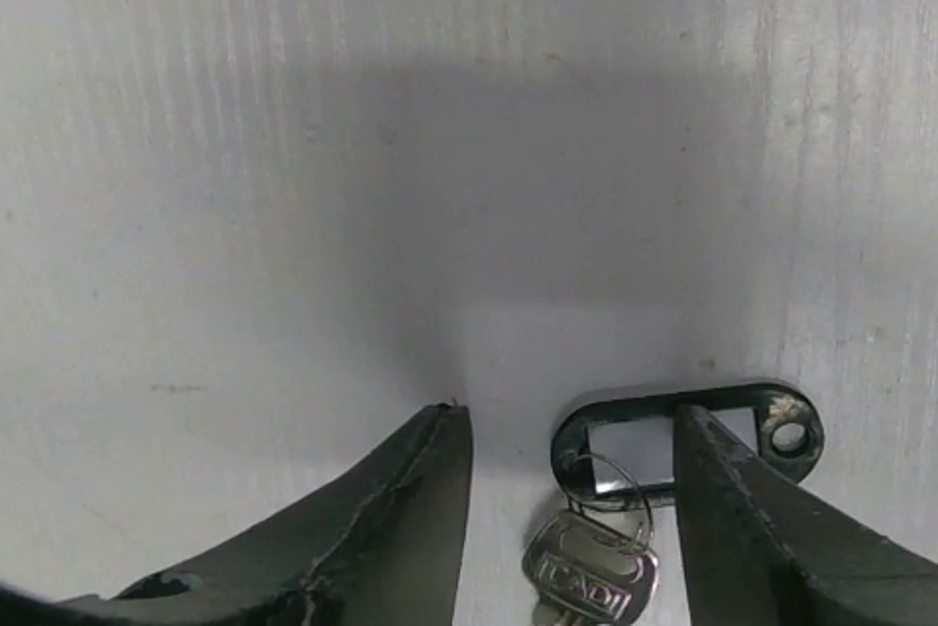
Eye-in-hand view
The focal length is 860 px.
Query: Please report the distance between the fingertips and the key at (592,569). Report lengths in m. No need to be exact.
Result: It measures 0.03 metres.
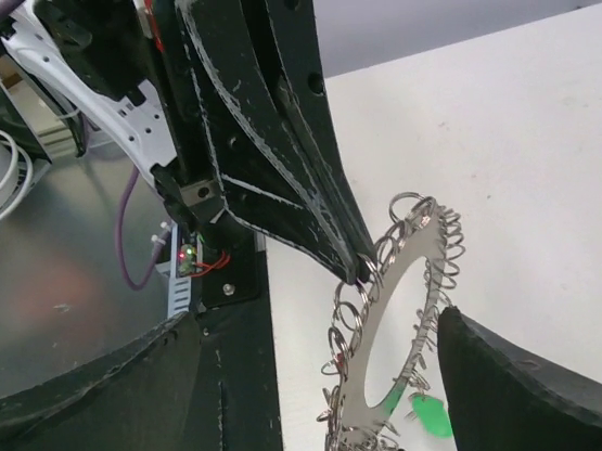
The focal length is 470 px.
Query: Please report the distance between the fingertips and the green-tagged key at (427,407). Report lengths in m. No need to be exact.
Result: It measures 0.32 metres.
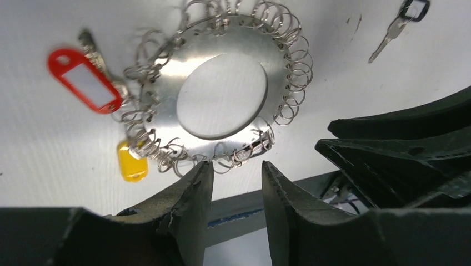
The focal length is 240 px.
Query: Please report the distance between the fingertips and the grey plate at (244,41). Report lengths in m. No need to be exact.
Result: It measures 0.09 metres.
